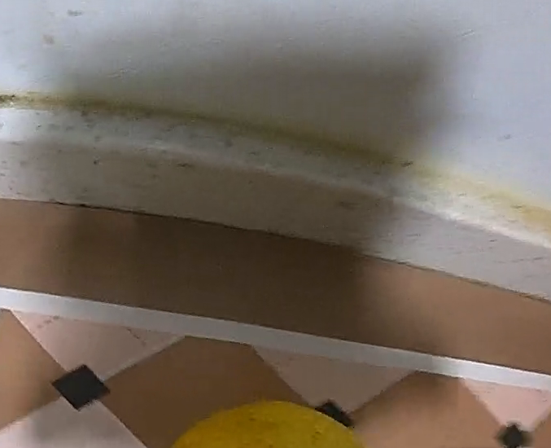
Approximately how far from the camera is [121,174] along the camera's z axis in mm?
153

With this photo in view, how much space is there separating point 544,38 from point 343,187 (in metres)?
0.076

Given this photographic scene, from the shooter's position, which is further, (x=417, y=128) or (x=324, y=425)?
(x=417, y=128)

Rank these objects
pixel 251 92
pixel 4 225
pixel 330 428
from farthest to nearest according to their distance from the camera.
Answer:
pixel 4 225 > pixel 251 92 > pixel 330 428

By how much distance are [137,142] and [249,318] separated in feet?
0.233

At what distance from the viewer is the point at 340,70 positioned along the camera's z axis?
126 millimetres

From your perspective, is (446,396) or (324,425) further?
(446,396)

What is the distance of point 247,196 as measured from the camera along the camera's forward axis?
0.162m

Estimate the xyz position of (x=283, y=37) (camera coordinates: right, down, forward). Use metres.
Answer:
(0.002, -0.046, 0.117)

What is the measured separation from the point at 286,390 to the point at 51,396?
8.0 centimetres

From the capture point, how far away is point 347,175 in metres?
0.153

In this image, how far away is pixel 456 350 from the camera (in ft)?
0.609

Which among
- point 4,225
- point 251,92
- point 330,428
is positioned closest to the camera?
point 330,428

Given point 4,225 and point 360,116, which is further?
point 4,225

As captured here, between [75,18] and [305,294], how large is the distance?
120 millimetres

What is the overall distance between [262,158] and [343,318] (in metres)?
0.068

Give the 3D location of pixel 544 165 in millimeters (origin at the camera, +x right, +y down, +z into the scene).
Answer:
(87, -23, 146)

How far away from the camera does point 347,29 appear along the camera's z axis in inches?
4.44

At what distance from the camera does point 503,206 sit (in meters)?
0.165

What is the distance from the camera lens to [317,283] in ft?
0.598

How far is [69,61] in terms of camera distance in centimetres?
12.5

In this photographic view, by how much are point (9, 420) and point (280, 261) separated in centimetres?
11.0

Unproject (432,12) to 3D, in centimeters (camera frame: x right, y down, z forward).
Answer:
(3.5, -5.0, 10.4)
